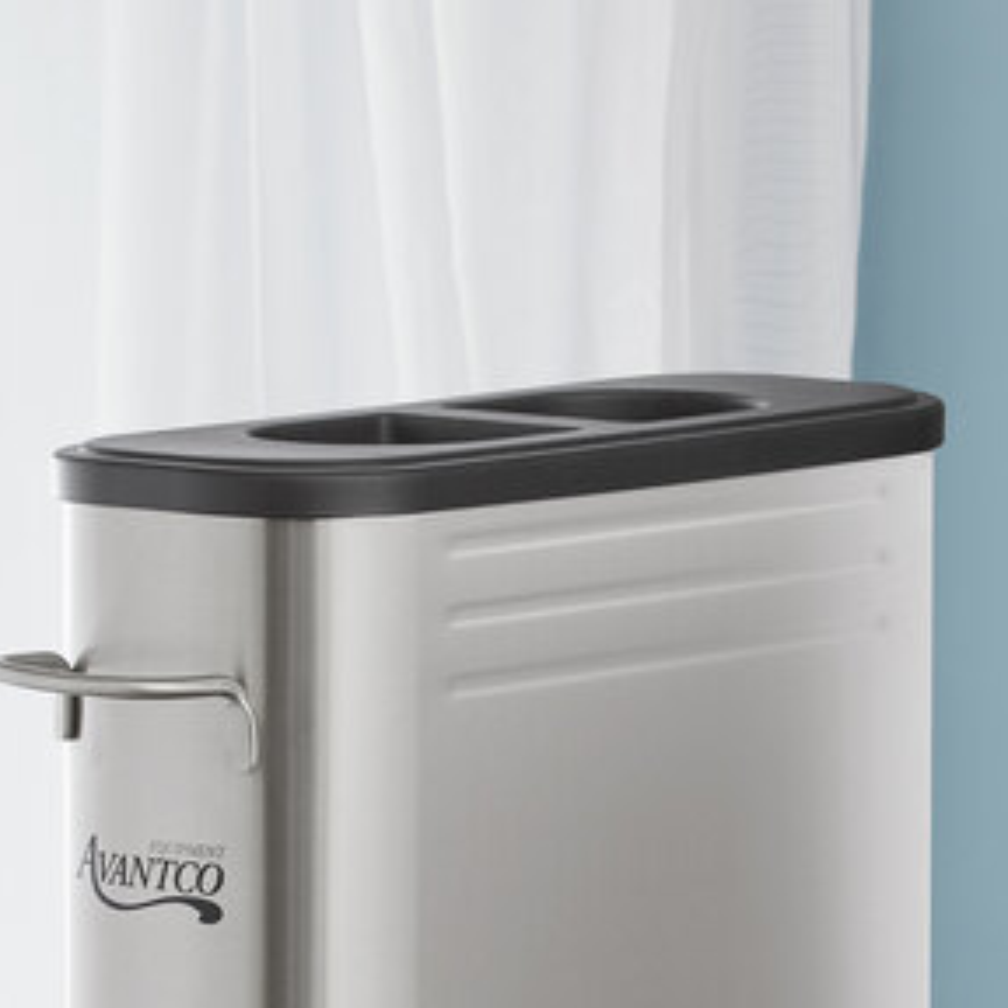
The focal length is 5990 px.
how far away is the black dispenser lid from the camera in this shot
I need it in meters.
1.98 m
